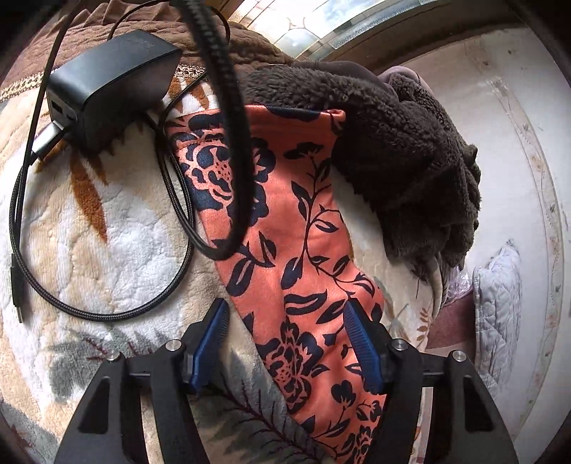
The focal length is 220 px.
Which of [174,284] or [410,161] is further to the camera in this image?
[410,161]

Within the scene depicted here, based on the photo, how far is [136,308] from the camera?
0.08m

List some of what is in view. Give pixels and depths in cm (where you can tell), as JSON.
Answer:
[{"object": "braided black cable", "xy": [106, 314]}, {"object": "plush cream blanket", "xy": [118, 228], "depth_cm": 8.2}, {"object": "black power bank", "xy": [110, 89]}]

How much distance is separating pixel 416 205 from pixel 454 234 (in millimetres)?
250

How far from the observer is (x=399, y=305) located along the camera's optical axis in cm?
28.8

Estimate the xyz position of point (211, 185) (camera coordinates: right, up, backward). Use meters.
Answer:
(-0.042, 0.034, -0.118)

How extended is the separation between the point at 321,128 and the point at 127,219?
0.13 metres

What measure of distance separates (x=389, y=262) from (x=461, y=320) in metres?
0.41

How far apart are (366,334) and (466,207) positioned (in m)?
0.29

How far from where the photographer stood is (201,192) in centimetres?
11.2

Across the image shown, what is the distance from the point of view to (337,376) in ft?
0.50

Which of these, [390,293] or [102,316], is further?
[390,293]

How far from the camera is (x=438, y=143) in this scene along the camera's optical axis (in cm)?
15.3

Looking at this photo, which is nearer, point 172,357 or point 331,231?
point 172,357

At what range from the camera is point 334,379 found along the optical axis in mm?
150

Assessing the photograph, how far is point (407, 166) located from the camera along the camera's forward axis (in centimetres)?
17.7

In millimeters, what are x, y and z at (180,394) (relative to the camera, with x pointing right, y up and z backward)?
(-32, -46, -50)

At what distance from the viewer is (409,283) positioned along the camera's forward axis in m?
0.33
